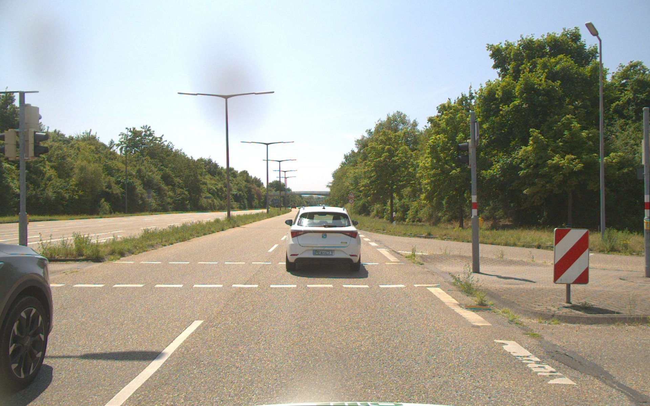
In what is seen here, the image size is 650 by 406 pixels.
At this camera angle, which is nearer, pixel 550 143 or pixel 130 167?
pixel 550 143

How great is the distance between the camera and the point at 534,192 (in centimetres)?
2945

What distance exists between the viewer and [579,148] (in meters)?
27.8

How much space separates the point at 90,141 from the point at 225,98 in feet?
155

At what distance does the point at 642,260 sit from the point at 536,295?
367 inches

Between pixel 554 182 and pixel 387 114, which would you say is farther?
pixel 387 114

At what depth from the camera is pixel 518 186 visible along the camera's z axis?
30399 millimetres

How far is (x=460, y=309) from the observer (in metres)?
8.05

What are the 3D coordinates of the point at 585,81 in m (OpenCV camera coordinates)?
(14.22, -6.27, 30.42)

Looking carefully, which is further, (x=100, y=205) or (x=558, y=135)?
(x=100, y=205)

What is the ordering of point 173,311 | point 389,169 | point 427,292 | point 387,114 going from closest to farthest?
point 173,311 < point 427,292 < point 389,169 < point 387,114

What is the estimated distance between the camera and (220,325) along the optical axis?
6846 mm

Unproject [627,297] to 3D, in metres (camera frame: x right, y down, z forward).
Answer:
(4.48, 1.41, 8.23)

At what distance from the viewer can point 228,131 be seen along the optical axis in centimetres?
3905

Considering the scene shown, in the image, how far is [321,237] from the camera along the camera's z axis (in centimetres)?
1149

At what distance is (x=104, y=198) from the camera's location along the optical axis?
67513mm

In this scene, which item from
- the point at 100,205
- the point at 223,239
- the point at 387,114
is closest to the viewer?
the point at 223,239

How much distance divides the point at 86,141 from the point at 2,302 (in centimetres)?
8073

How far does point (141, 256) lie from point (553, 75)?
2457cm

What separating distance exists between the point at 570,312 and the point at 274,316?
395 centimetres

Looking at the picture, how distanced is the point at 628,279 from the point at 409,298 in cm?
528

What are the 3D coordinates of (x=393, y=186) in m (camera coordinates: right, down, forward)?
(5.17, -1.04, 44.34)

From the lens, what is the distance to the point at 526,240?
20.5 m
